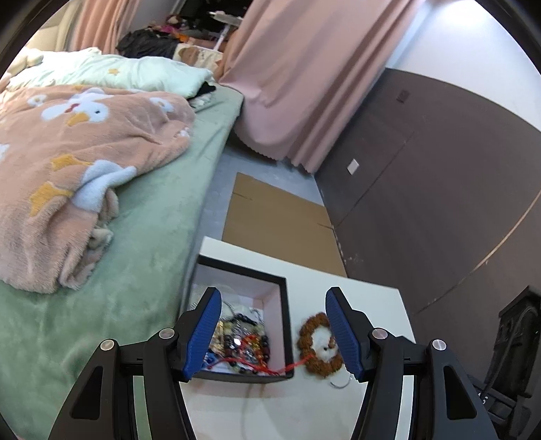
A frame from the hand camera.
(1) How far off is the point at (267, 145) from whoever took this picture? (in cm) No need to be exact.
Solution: I'd say 144 cm.
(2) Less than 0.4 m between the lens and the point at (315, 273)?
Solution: yep
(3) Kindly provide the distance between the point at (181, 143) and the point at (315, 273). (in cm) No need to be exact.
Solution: Estimated: 38 cm.
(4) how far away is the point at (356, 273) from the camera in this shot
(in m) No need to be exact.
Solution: It's roughly 1.00 m from the lens.
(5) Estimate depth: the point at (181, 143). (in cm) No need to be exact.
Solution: I'd estimate 42 cm.
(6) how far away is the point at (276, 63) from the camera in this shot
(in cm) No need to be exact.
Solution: Depth: 114 cm.
